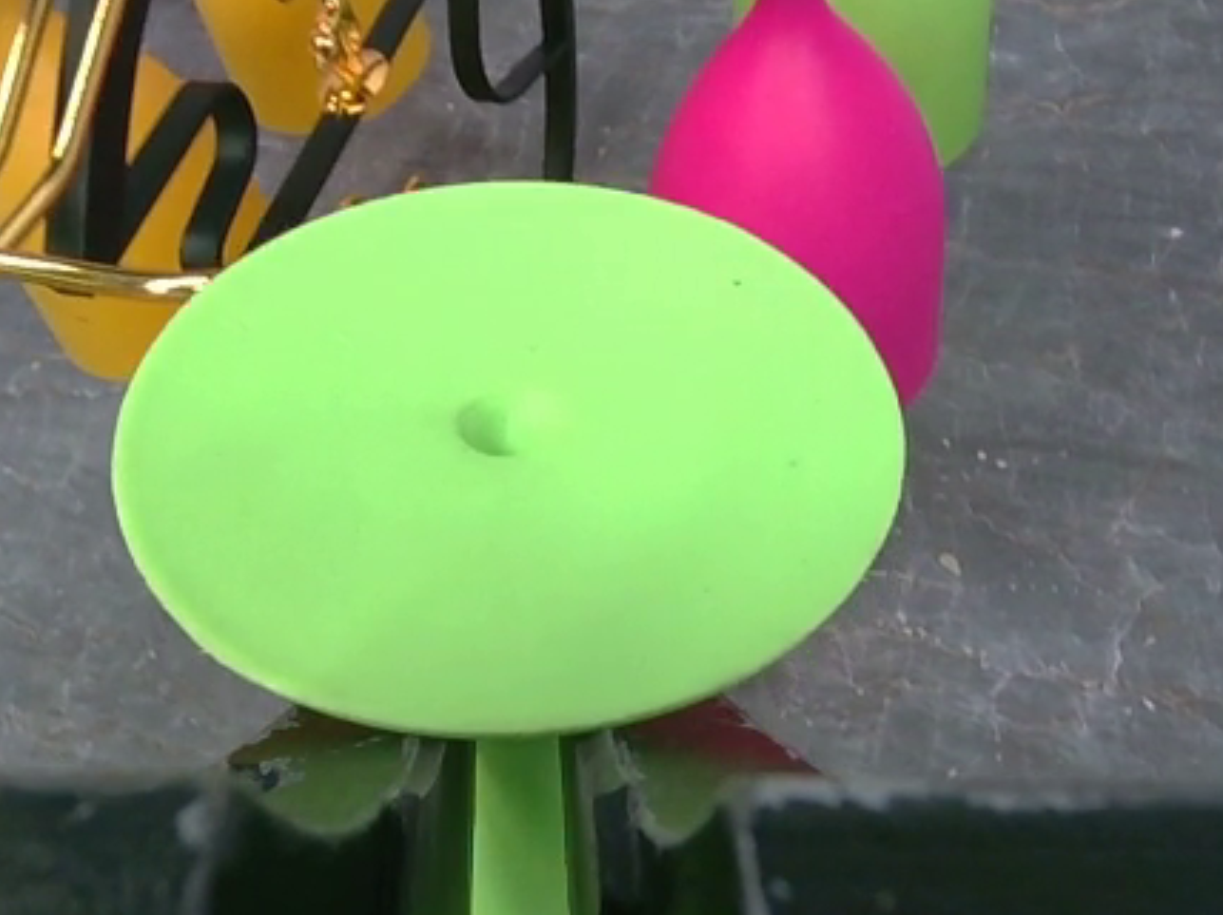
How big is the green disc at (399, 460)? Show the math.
True size: about 7.3 cm
Endpoints: (115, 460), (902, 460)
Size in the image = 902 - 115 = 787 px
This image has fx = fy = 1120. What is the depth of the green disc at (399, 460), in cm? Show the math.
Depth = focal length * true size / size in the image = 1120 * 7.3 / 787 = 10.4 cm
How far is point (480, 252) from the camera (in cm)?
12.3
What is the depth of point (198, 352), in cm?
11.2
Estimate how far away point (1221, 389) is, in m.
0.41
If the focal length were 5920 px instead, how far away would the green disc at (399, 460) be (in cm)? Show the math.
Depth = focal length * true size / size in the image = 5920 * 7.3 / 787 = 54.9 cm
